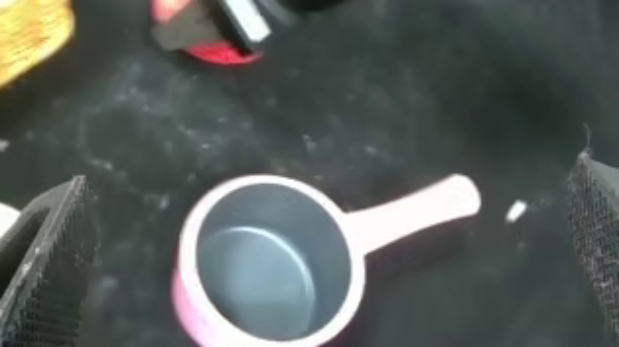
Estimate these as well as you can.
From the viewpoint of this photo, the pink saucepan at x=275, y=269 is 14 in away.
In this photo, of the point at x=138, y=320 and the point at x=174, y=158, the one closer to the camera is the point at x=138, y=320.
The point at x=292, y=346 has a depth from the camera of 11 in.
